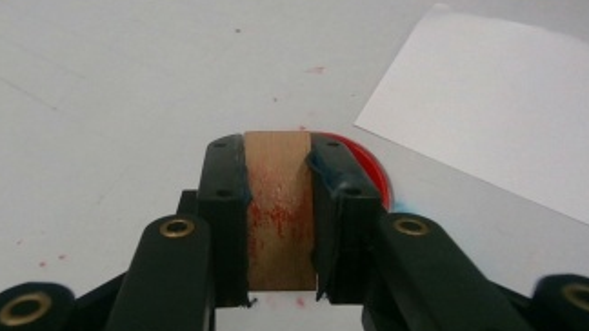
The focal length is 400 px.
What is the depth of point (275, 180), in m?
0.10
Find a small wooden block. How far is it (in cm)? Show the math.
Location: (280, 215)
Edge pixels: (277, 133), (282, 289)
Apparent size = sqrt((282 - 277)^2 + (289 - 133)^2) = 156 px
Real size: about 4.1 cm
Distance = focal length * real size / apparent size = 400 * 4.1 / 156 = 10.5 cm
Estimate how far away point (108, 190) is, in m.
0.24
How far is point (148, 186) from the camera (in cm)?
23.3
